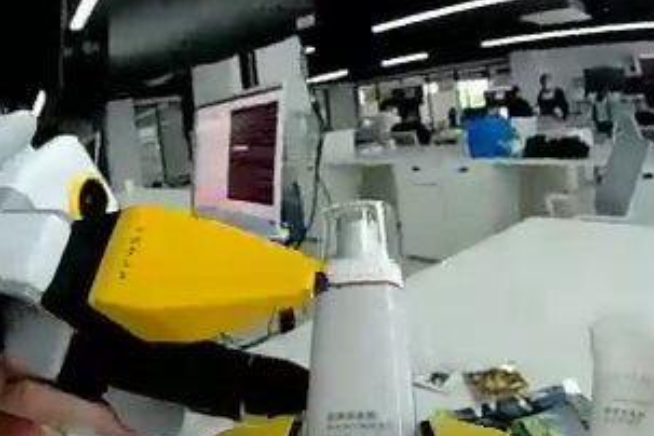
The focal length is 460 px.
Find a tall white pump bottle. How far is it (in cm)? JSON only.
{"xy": [361, 415], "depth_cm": 10.2}
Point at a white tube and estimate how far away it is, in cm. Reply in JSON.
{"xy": [637, 421], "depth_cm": 18.3}
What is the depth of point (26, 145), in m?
0.16
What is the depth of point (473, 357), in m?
0.54
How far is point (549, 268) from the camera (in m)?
0.81
